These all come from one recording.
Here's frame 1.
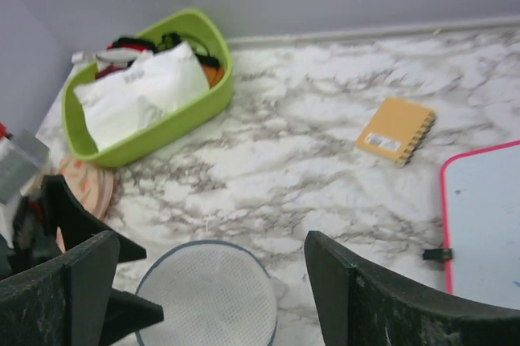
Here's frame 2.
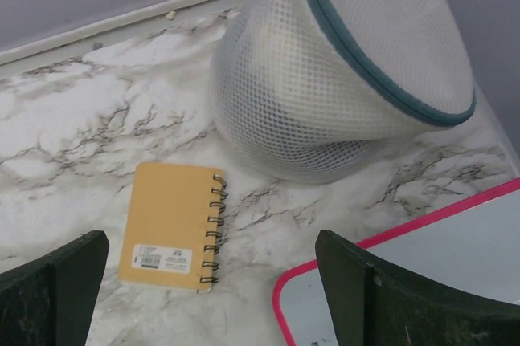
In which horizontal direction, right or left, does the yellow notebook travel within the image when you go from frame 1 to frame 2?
left
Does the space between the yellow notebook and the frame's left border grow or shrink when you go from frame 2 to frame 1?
grow
